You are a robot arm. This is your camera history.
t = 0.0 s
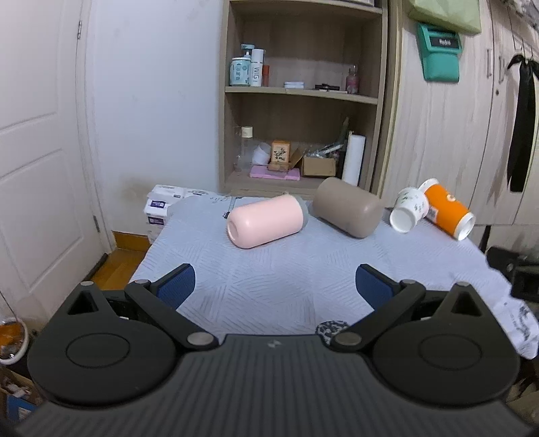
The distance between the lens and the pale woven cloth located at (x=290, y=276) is 31.3 cm.
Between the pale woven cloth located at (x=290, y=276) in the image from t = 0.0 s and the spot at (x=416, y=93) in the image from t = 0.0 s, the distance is 63.0 cm.
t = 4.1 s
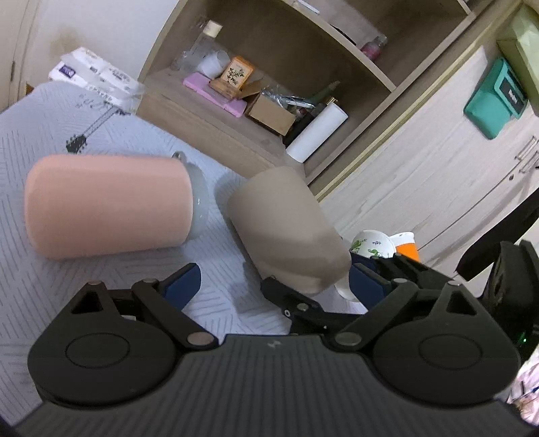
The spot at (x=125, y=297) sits 8.1 cm from the camera.
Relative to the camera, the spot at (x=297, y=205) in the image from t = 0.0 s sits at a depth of 37.5 cm.
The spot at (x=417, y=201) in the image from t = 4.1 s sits 56.8 cm from the camera.
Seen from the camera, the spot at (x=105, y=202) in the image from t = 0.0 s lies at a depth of 128.2 cm.
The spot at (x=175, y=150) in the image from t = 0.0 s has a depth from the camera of 114.1 cm.
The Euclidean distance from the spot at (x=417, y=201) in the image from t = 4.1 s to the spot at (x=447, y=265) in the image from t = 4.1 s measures 40.2 cm.
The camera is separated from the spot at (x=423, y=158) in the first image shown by 66.0 cm.
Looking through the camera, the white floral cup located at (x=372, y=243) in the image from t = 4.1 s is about 29.1 cm away.
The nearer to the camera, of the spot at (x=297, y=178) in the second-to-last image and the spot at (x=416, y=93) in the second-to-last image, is the spot at (x=416, y=93) in the second-to-last image.
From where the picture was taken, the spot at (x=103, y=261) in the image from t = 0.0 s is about 126.7 cm away.
